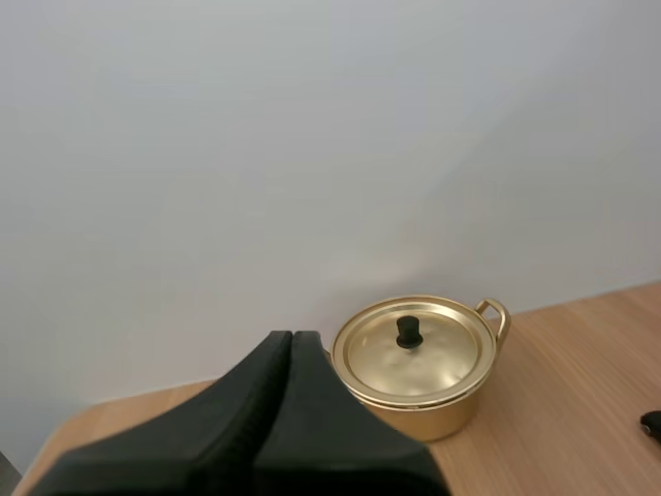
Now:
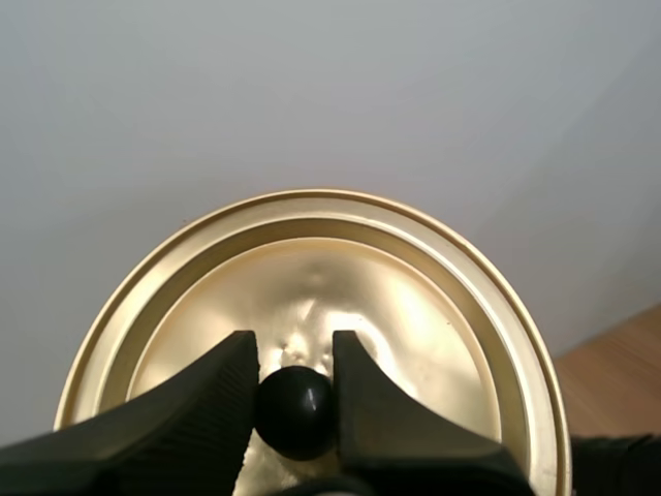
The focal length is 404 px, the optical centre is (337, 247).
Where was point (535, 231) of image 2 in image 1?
[627, 77]
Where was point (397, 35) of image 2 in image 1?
out of view
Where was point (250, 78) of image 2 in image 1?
out of view
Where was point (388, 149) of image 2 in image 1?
out of view
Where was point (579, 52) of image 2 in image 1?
out of view
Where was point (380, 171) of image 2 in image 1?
out of view
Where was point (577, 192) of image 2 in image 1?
out of view
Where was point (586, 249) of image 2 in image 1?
out of view
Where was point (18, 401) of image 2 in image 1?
[159, 123]
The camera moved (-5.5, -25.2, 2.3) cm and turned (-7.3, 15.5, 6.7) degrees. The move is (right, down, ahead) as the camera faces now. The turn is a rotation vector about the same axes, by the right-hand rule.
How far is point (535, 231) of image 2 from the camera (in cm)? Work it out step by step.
Same point in image 1: (627, 77)
Lens distortion: small
Without the rotation = (627, 77) rotated by (7.3, -15.5, -6.7) degrees = (476, 16)
Shift in y = 16 - 231 = -215 px
Pixels from centre = 16 - 247 = -231 px
Depth = (focal length × move down - pixels from centre × move ahead) / shift = (404 × (-25.2) - (-231) × 2.3) / (-215) = (-10180.8 - (-531.3)) / (-215) = -9649.5 / (-215) = 44.9 cm
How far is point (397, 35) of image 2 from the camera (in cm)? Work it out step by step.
Same point in image 1: out of view, so can't triangulate
Depth by eye ≈ 27.8 cm
